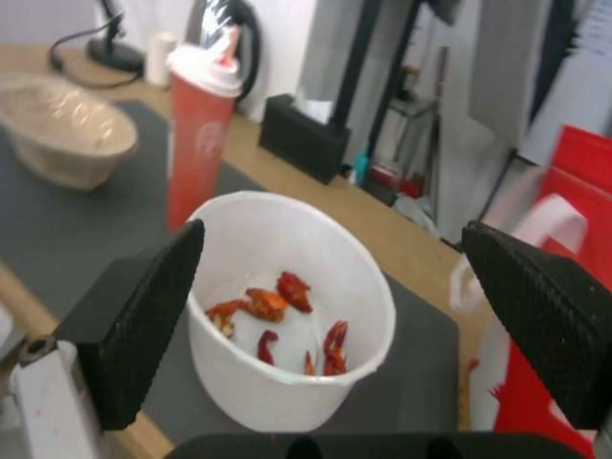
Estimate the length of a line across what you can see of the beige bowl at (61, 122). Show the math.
Actual size: about 14.4 cm
Opposite edges: (36, 173), (79, 87)
Size in the image = sqrt((79 - 36)^2 + (173 - 87)^2) = 96 px
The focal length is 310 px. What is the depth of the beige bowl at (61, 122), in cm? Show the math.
Distance from the camera = focal length * actual size / size in the image = 310 * 14.4 / 96 = 46.5 cm
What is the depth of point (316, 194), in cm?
72.2
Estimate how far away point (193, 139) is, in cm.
38.7
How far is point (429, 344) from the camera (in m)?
0.48
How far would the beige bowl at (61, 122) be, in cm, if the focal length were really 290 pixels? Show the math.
Distance from the camera = focal length * actual size / size in the image = 290 * 14.4 / 96 = 43.5 cm
